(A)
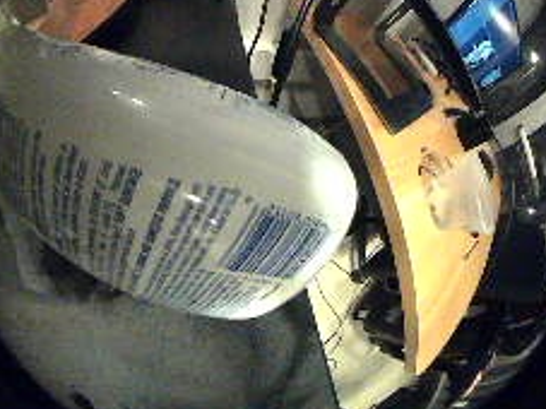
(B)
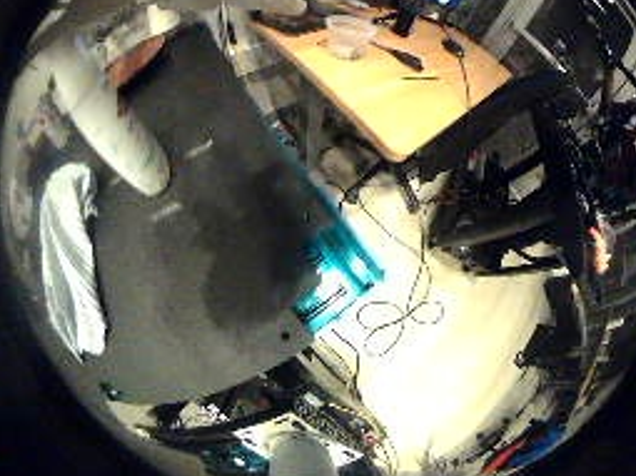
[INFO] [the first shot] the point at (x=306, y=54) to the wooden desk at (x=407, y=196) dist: 51.1cm
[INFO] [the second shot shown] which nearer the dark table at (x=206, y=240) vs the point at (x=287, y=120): the dark table at (x=206, y=240)
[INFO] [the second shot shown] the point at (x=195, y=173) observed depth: 21.3cm
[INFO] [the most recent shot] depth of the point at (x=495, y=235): 50.9cm
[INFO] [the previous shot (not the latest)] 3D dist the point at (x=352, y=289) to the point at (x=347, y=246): 28.2cm
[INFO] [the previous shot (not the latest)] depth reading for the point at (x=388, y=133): 20.7cm
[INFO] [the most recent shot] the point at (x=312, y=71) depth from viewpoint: 26.9cm
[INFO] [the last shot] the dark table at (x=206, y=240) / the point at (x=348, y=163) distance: 105.0cm
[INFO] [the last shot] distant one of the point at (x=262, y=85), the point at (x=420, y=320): the point at (x=420, y=320)
